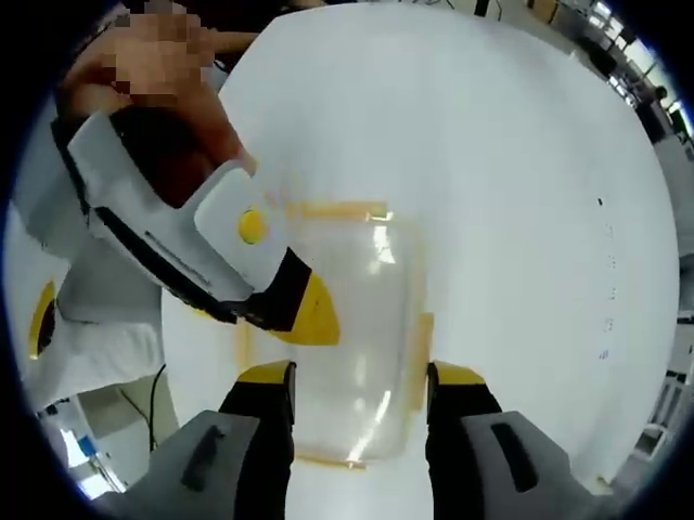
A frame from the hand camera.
1. In this picture, how far from the camera is point 493,233?
1: 0.310 m
2: 0.111 m
3: 0.067 m
4: 0.186 m
4
2. Which is the more distant of point 460,375 and point 348,451?
1: point 460,375
2: point 348,451
2
3. Camera-to-point 292,109 range?
1: 0.376 m
2: 0.225 m
2
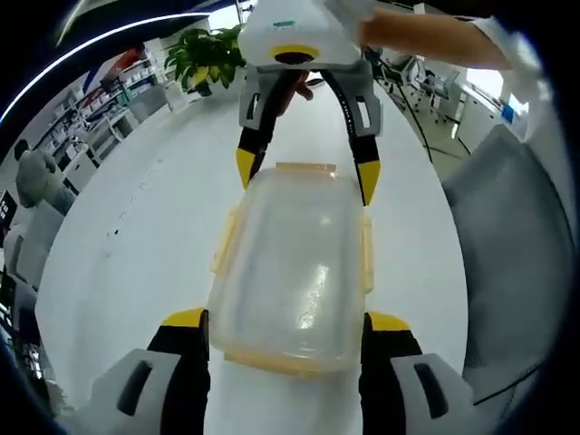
4. In this picture, how far from the camera is point 304,130?
1: 0.361 m
2: 0.241 m
1
5. Which is the more distant of point 160,307 and point 292,117?
1: point 292,117
2: point 160,307
1
6. Camera-to-point 412,88 range?
1: 2.287 m
2: 5.910 m
3: 3.676 m
1
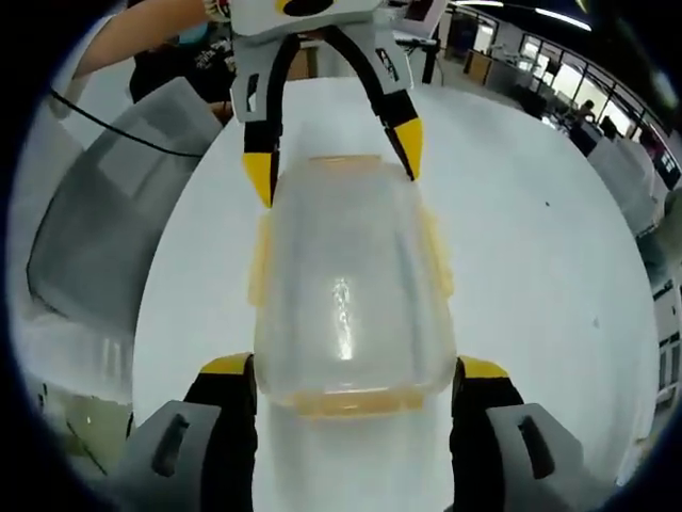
7. In this picture, how far from the camera is point 232,157?
1: 0.295 m
2: 0.836 m
3: 0.175 m
4: 0.497 m
1
8. Which is the more distant of point 402,233 and point 384,143?
1: point 402,233
2: point 384,143
2
9. Camera-to-point 410,293 range?
1: 0.075 m
2: 0.038 m
3: 0.151 m
3
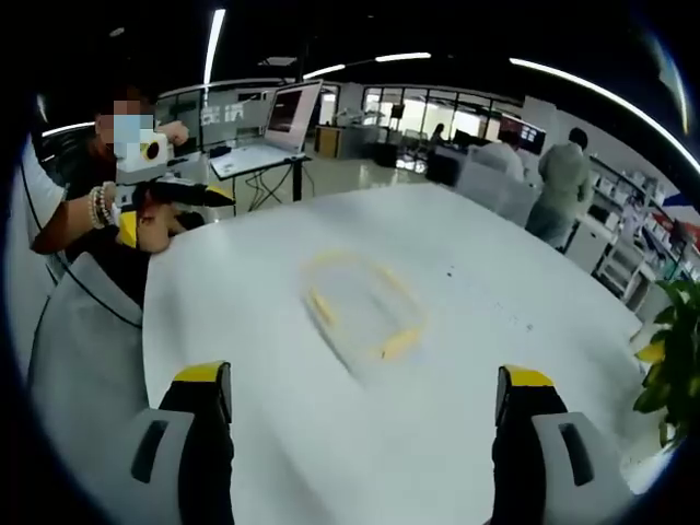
10. In this picture, how far from the camera is point 329,104?
1: 10.011 m
2: 2.560 m
3: 19.795 m
4: 5.063 m
4
11. Which is the more distant of point 324,109 and point 217,121?
1: point 217,121
2: point 324,109
2
12. Camera-to-point 326,116 range?
1: 3.140 m
2: 5.192 m
2
